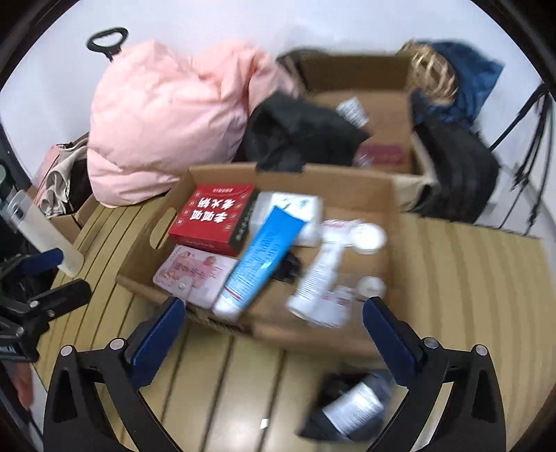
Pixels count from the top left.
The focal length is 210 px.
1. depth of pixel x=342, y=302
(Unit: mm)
212 millimeters.
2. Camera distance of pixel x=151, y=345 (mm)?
67 millimeters.
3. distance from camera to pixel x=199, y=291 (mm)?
227 millimeters.
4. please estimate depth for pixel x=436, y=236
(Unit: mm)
241 millimeters.
